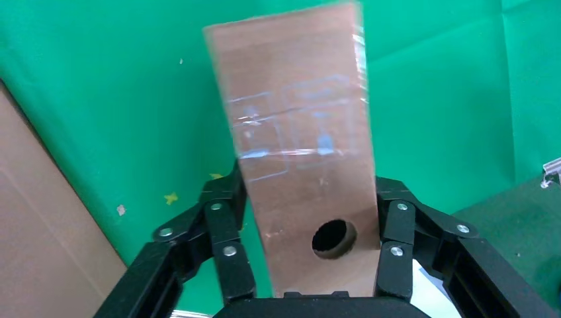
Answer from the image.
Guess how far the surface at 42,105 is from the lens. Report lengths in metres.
The surface at 42,105 sits about 0.296 m away.
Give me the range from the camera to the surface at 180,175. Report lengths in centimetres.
Depth: 35.2 cm.
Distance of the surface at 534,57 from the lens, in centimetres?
Approximately 40.1 cm.
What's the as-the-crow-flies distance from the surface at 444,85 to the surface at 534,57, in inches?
Somewhere around 5.6 in.
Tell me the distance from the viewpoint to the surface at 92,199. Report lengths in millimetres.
It's 337 mm away.
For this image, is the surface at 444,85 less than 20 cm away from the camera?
no
